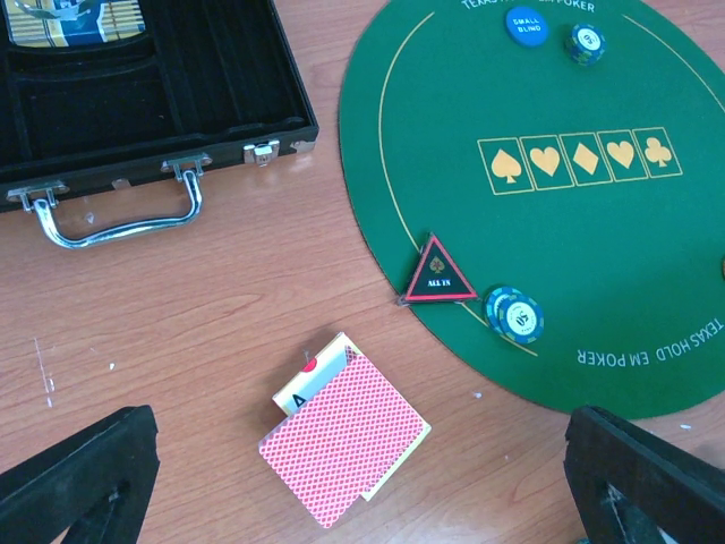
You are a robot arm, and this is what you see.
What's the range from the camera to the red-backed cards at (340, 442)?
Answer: Approximately 28 centimeters
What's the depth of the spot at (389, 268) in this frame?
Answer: Approximately 35 centimeters
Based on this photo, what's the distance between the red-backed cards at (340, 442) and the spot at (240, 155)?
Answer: Approximately 22 centimeters
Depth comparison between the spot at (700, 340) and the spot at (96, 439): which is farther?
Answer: The spot at (700, 340)
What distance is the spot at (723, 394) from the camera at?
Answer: Approximately 39 centimeters
